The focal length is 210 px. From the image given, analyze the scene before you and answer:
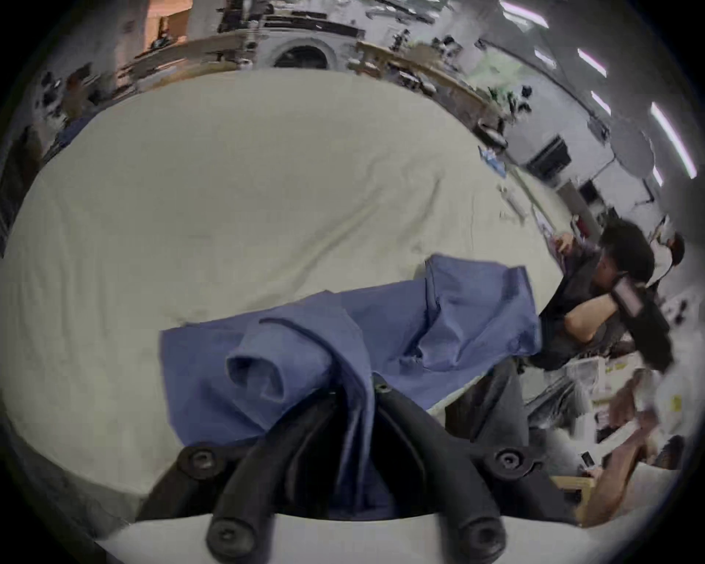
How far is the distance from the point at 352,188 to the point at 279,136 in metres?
0.165

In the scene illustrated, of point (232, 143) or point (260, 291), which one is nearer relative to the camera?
point (260, 291)

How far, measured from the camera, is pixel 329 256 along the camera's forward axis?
215 millimetres

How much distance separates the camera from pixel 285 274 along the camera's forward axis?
0.627 feet

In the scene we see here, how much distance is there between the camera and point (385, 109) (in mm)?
469

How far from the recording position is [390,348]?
16.9 centimetres

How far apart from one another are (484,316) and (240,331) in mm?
237

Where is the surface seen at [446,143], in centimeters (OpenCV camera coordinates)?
(27.7, -41.3, 49.1)

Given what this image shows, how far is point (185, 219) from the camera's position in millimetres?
177

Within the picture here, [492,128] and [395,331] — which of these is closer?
[395,331]

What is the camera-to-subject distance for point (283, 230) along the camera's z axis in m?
0.210

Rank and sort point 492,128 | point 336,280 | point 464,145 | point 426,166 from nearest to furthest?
point 336,280
point 426,166
point 464,145
point 492,128

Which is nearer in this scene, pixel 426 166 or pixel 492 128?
pixel 426 166

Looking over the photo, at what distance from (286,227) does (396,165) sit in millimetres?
242

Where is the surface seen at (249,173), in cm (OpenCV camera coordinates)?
(-13.5, -14.2, 22.8)

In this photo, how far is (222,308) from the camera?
0.158 metres

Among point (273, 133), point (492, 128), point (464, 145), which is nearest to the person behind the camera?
point (273, 133)

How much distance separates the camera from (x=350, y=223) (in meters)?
0.242

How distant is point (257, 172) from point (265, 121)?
165 mm

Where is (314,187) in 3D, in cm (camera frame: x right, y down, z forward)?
(-4.9, -12.2, 24.9)

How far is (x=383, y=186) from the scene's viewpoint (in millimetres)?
293

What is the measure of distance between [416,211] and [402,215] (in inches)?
1.25
